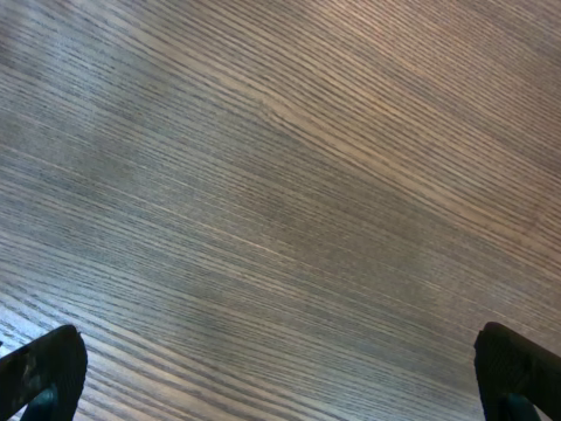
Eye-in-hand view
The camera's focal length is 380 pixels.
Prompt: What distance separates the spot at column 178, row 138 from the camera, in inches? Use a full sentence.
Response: Relative to the camera, the spot at column 178, row 138 sits at a depth of 7.1 in.

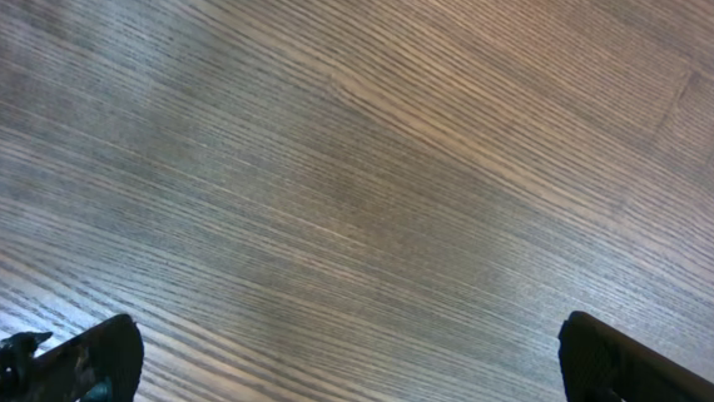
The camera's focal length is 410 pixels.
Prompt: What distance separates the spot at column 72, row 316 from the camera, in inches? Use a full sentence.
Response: Relative to the camera, the spot at column 72, row 316 sits at a depth of 7.0 in.

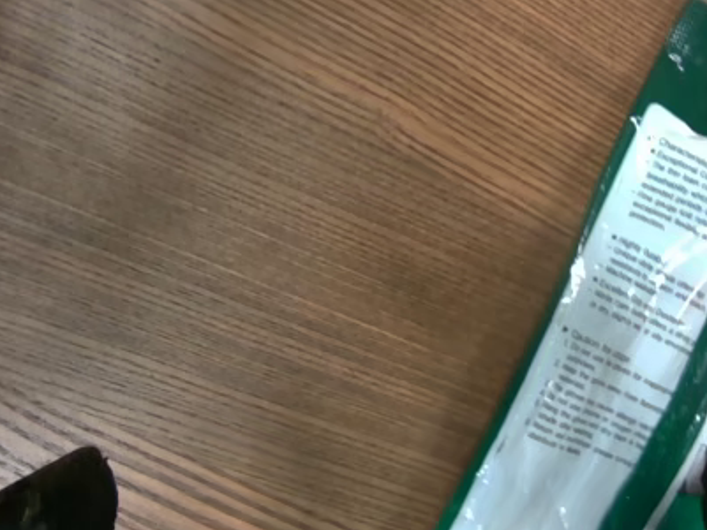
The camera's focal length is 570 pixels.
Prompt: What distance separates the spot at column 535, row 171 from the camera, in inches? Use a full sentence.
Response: Relative to the camera, the spot at column 535, row 171 sits at a depth of 7.5 in.

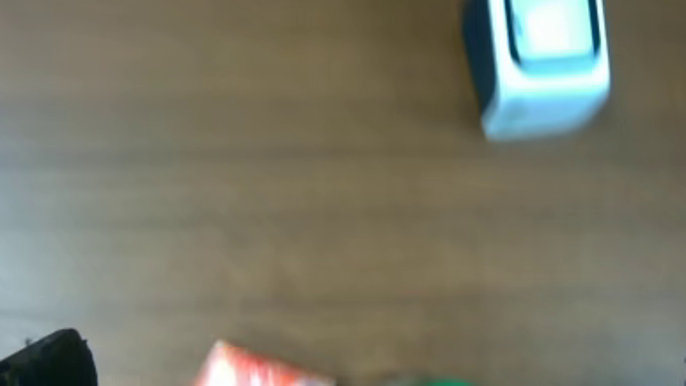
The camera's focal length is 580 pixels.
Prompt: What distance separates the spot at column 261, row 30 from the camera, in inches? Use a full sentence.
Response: Relative to the camera, the spot at column 261, row 30 sits at a depth of 16.6 in.

